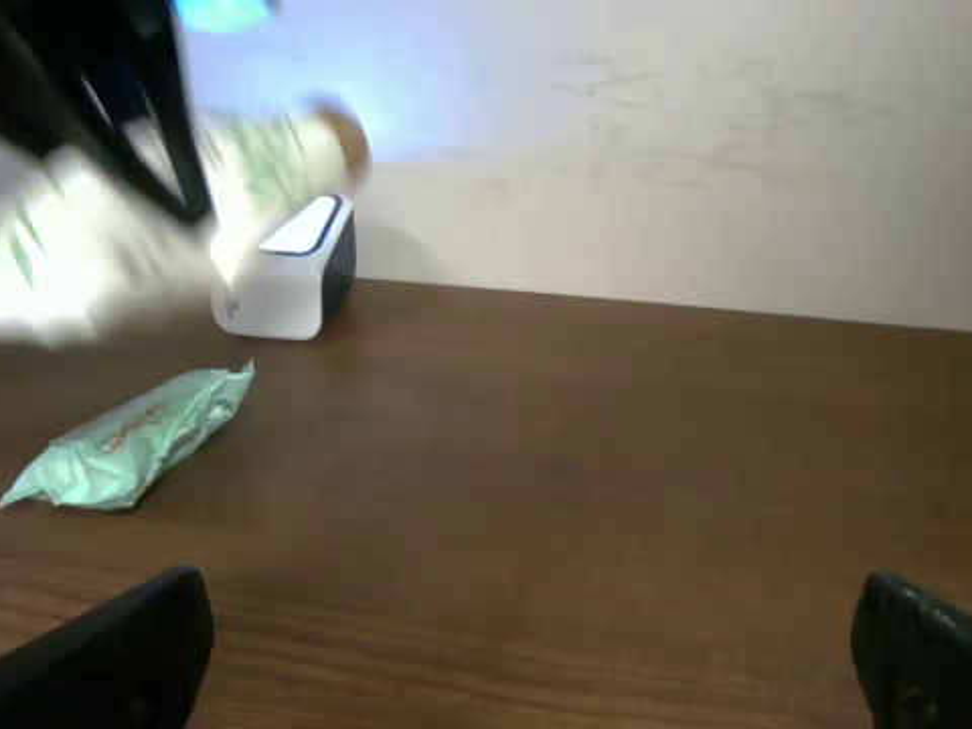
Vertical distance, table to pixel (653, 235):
6.6 centimeters
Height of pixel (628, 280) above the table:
2.0 centimeters
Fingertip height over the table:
17.2 centimeters
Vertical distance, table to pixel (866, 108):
18.7 centimeters
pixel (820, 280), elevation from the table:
3.7 centimeters
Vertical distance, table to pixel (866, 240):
7.8 centimeters
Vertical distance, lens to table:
24.8 centimeters
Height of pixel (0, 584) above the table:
0.0 centimeters
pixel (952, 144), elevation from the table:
16.5 centimeters
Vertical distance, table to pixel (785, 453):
0.0 centimeters
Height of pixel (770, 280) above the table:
3.3 centimeters
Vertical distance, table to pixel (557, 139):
14.4 centimeters
